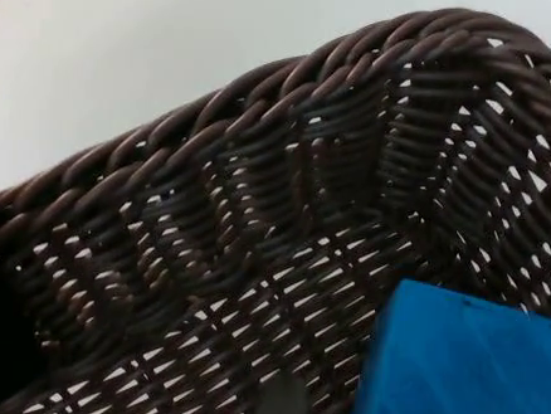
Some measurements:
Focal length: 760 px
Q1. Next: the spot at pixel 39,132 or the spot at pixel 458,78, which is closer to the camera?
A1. the spot at pixel 458,78

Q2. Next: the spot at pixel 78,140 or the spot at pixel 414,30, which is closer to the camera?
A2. the spot at pixel 414,30

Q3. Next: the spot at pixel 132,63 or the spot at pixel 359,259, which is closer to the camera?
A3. the spot at pixel 359,259

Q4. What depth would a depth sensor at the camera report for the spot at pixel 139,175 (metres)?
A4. 0.213 m

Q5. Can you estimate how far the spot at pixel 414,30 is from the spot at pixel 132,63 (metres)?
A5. 0.220 m

